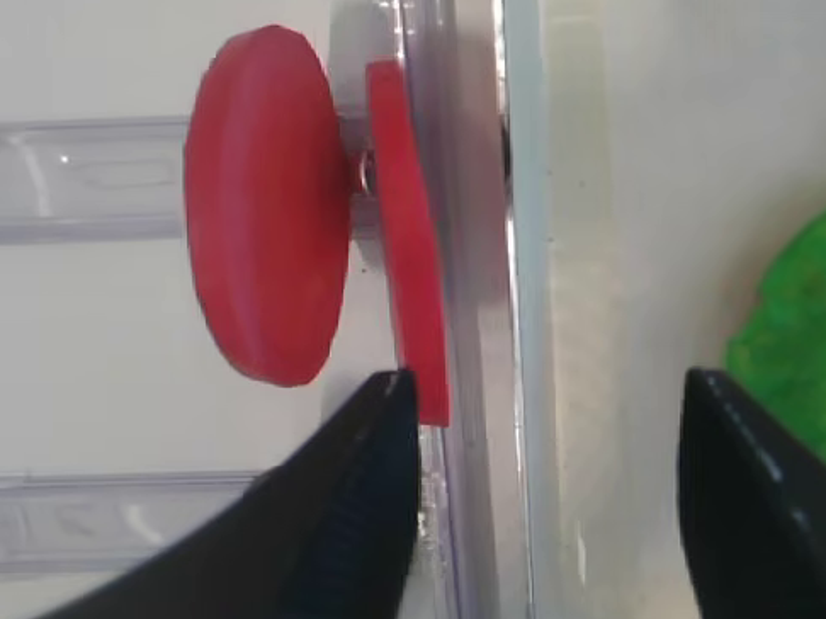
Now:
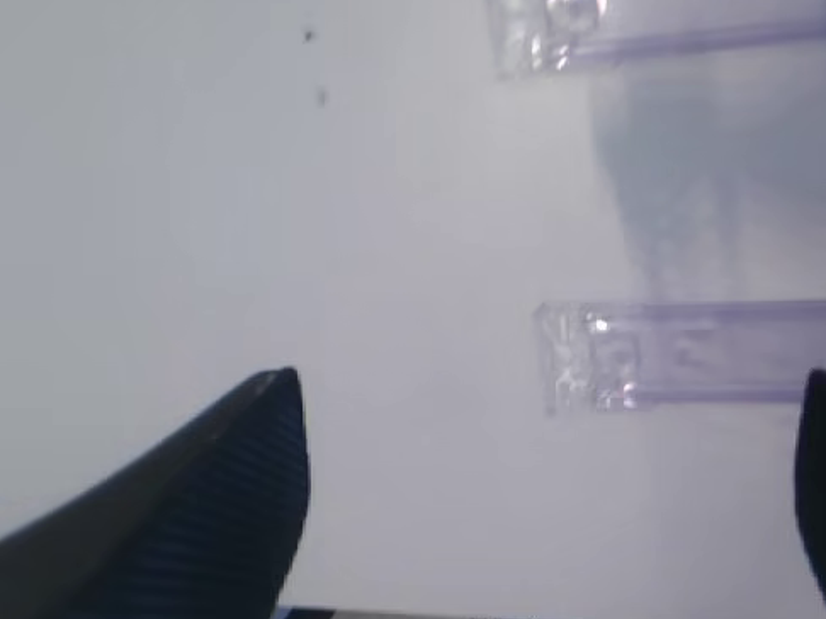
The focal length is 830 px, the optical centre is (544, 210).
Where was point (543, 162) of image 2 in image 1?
out of view
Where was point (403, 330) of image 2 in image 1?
out of view
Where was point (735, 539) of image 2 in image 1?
out of view
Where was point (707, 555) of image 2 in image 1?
out of view
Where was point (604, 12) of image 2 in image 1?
out of view
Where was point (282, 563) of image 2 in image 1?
on the gripper
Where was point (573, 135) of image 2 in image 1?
out of view
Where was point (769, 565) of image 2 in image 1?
out of view
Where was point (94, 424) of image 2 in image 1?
out of view
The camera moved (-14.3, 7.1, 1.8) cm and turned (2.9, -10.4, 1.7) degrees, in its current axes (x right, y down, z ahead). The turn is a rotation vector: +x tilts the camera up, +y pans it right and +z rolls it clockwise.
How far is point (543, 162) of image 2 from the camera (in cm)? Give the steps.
Same point in image 1: out of view, so can't triangulate
Estimated depth ≈ 26.6 cm
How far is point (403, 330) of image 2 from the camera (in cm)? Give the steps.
Same point in image 1: out of view, so can't triangulate
Estimated depth ≈ 29.2 cm
